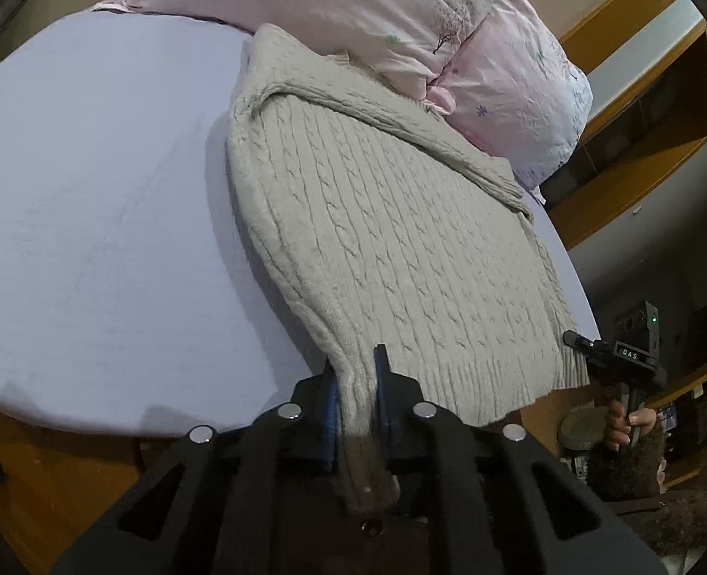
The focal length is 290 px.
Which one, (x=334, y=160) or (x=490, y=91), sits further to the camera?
(x=490, y=91)

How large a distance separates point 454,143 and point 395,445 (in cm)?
37.5

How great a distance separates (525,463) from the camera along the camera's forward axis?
51 mm

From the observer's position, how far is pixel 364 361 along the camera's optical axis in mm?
110

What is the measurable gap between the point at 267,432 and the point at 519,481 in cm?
6.3

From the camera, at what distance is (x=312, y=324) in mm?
113

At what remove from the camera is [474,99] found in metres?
0.426

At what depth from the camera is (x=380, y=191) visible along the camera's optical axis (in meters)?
0.204

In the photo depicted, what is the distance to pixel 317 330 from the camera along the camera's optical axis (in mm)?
112

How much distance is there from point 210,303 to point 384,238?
0.367 feet

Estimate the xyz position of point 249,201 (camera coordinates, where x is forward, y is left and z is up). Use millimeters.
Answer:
(131, 51, 41)

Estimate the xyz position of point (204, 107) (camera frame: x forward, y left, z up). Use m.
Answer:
(0.163, 0.110, 0.130)

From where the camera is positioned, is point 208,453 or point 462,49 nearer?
point 208,453

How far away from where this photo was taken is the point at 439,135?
0.315 m

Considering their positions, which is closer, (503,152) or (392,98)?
(392,98)

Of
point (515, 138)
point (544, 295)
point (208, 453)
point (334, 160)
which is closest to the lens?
point (208, 453)

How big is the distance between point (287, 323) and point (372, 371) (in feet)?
0.161

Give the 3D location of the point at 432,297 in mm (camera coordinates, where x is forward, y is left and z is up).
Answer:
(177, -49, -7)

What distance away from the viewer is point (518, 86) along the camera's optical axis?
1.293 feet

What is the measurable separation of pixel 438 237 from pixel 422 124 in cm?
18.3

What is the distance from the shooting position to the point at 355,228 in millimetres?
173

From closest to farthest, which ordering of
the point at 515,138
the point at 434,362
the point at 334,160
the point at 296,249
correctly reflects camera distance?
the point at 296,249 → the point at 434,362 → the point at 334,160 → the point at 515,138

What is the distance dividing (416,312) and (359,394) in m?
0.076
